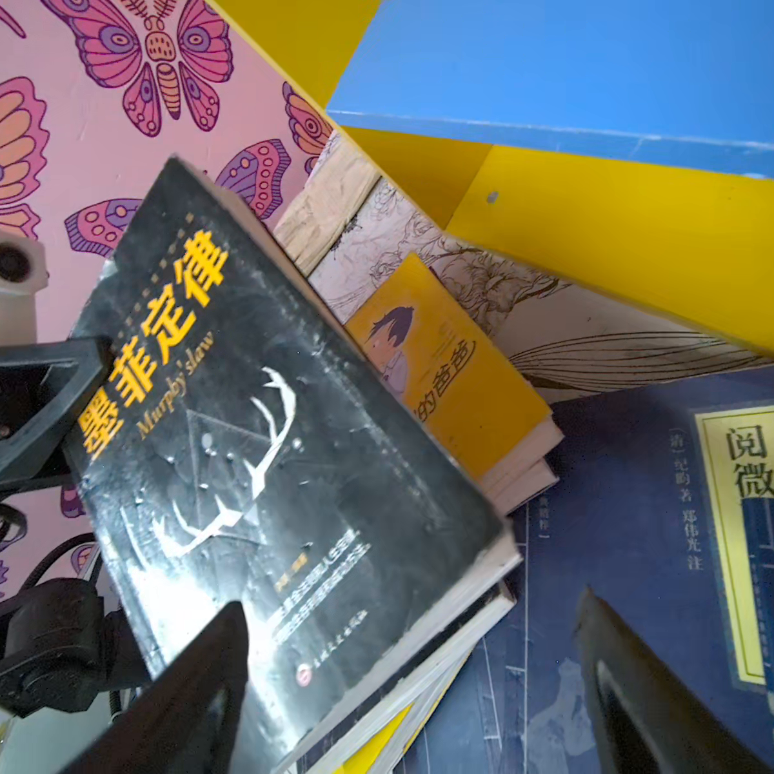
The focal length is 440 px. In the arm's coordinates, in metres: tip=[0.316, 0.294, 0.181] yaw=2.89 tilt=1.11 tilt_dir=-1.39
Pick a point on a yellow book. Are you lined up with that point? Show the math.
Yellow book: pixel (440, 364)
Going straight down, the gripper lands at: (462, 624)
Offset right in the picture: about -0.059 m
Offset up in the picture: about 0.125 m
Picture right, in the arm's axes = (cos(yaw), sin(yaw)) = (cos(2.89), sin(2.89)) = (-0.969, 0.249)
Picture up, in the arm's axes = (-sin(yaw), cos(yaw)) = (-0.249, -0.969)
Move = offset right * picture right + offset up * picture up = -0.059 * (-0.969, 0.249) + 0.125 * (-0.249, -0.969) = (0.026, -0.136) m
Goal = tip + move = (0.316, 0.294) + (0.026, -0.136) = (0.342, 0.158) m
Length of the move = sqrt(0.026^2 + (-0.136)^2) = 0.138 m
Lined up (within 0.02 m)? 0.138 >= 0.02, so no
